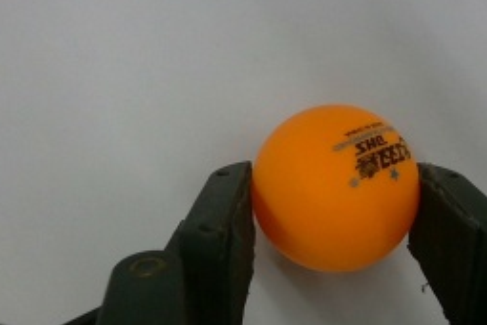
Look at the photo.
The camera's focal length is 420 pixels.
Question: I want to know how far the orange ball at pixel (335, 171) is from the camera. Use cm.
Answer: The camera is separated from the orange ball at pixel (335, 171) by 7.1 centimeters.

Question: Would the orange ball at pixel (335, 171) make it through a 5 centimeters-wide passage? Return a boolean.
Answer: True

